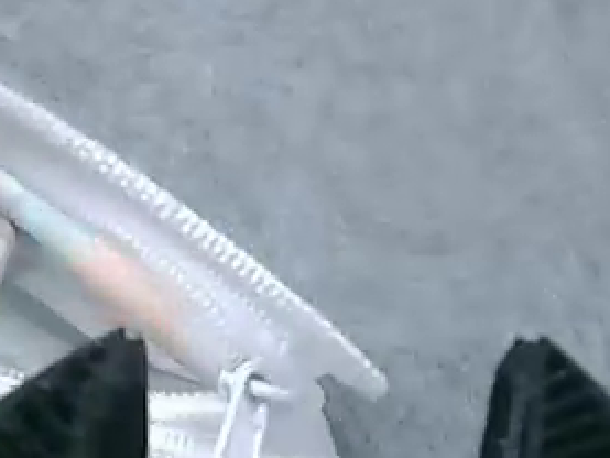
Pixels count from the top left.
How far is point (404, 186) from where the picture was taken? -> roughly 382 millimeters
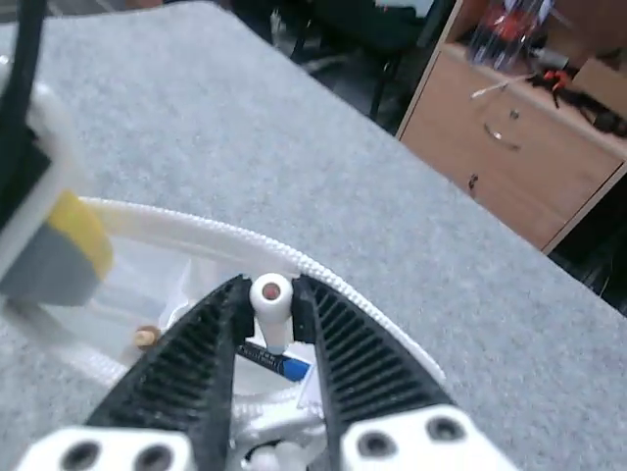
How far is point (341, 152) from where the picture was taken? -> roughly 515 millimeters
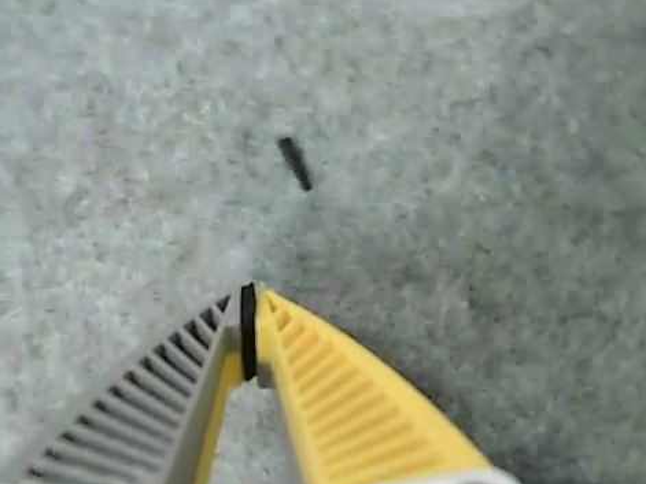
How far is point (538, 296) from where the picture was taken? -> roughly 137 millimeters
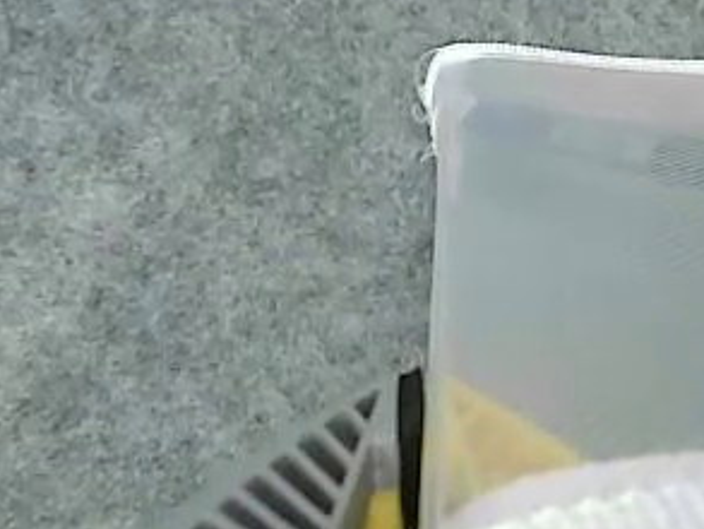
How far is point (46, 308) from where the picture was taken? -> roughly 260 millimeters
